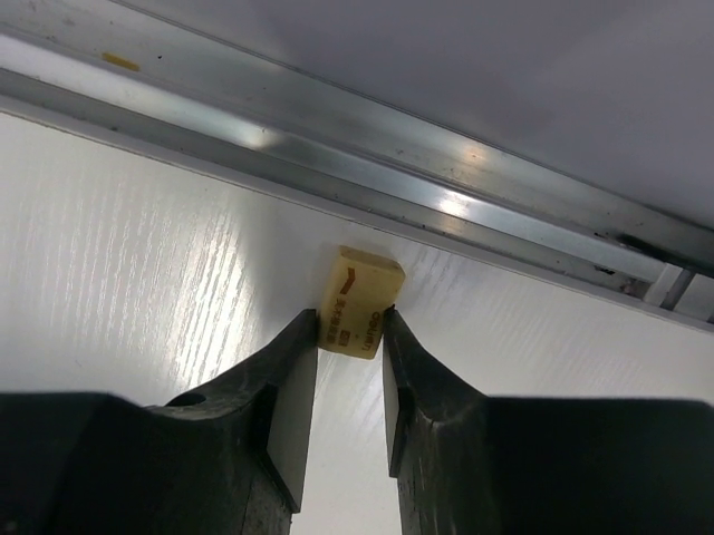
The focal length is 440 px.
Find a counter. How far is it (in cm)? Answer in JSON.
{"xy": [135, 223], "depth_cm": 12.9}
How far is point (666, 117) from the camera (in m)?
0.173
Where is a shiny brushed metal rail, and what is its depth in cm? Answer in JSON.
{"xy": [368, 134], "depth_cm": 17.2}
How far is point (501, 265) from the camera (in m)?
0.154
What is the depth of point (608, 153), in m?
0.185
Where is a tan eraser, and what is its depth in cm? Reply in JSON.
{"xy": [359, 299], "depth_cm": 13.7}
